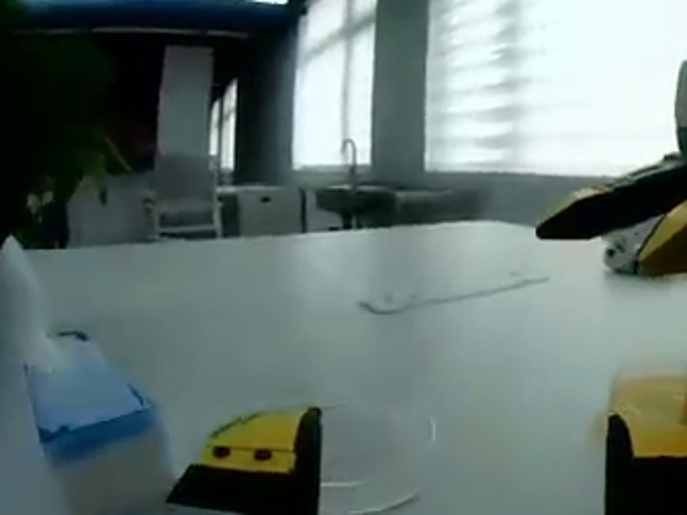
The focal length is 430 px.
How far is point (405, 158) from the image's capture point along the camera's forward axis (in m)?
2.561

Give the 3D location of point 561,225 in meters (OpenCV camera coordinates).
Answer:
(0.129, -0.019, 0.236)

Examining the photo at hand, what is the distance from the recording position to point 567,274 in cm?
65.5

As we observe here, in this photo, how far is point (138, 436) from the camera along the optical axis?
17.4 centimetres

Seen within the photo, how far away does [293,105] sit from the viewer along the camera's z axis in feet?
14.444

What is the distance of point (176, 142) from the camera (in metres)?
4.635

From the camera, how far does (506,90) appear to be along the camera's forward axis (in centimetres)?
177.7

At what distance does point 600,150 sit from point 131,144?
454.5cm

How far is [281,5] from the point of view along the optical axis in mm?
4017

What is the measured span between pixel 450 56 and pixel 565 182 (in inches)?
40.25

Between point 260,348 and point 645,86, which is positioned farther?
point 645,86

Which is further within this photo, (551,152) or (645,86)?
(551,152)

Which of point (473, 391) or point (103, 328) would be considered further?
point (103, 328)

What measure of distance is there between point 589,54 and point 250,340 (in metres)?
1.608

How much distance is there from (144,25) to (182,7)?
0.593 meters

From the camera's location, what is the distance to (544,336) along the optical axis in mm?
409

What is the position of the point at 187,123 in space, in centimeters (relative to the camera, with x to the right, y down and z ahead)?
(-189.3, -149.4, 469.2)

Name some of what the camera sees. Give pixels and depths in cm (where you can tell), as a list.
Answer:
- white table [520,350]: 38.2 cm
- clear dish lid [367,458]
- blue tissue box [86,393]
